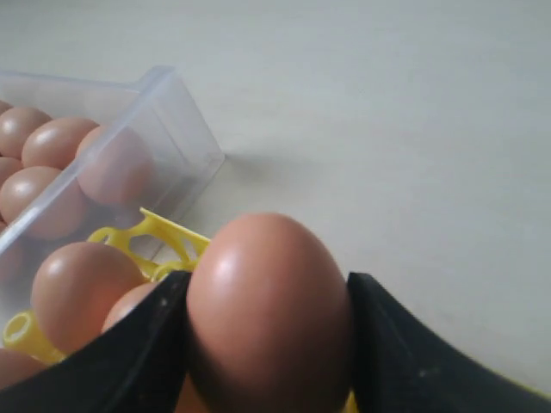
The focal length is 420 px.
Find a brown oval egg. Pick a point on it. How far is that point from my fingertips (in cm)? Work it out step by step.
Where the fingertips would meet: pixel (272, 301), depth ~ 12.0 cm
Brown oval egg: pixel (115, 175), depth ~ 22.4 cm
Ahead = object depth - fingertip depth = 22.4 - 12.0 = 10.4 cm
Right of the fingertips ~ -8.3 cm
Down from the fingertips ~ -3.8 cm
Distance = sqrt(ahead**2 + right**2 + down**2) = sqrt(10.4**2 + (-8.3)**2 + (-3.8)**2) = 13.8 cm
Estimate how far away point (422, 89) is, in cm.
27.6
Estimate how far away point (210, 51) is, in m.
0.392
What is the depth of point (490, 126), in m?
0.240
